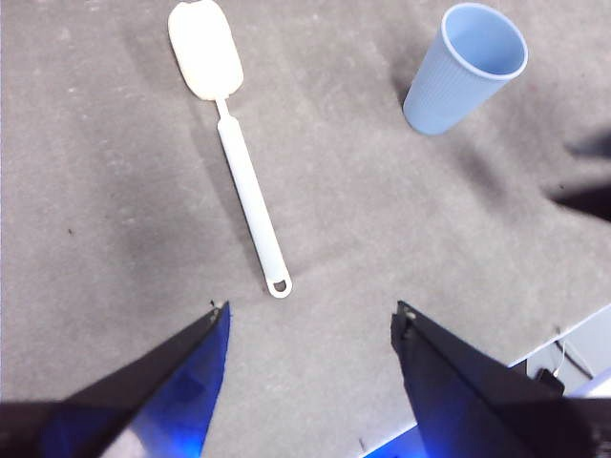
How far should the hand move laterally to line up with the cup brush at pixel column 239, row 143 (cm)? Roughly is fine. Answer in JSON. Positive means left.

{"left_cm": 7}

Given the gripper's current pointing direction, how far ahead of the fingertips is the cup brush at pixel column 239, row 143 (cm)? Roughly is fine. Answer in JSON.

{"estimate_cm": 27}

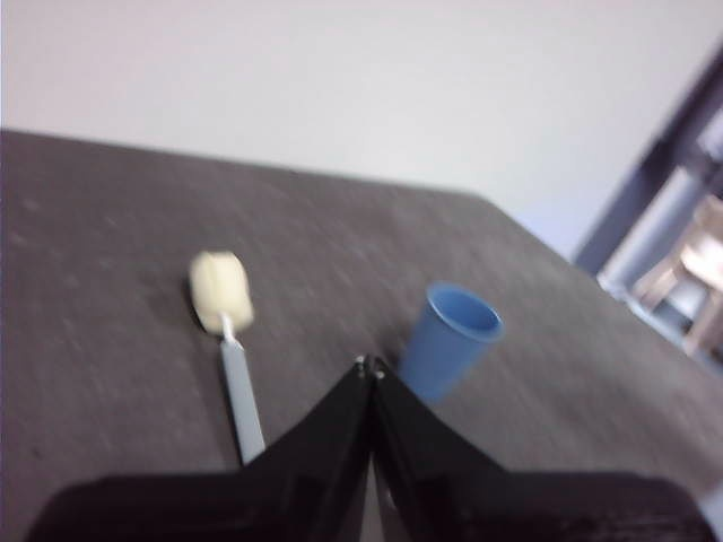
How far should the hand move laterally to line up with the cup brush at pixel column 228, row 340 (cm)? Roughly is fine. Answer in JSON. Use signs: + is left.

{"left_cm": 13}

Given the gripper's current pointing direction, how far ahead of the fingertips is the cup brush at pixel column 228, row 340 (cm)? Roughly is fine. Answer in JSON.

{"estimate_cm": 31}

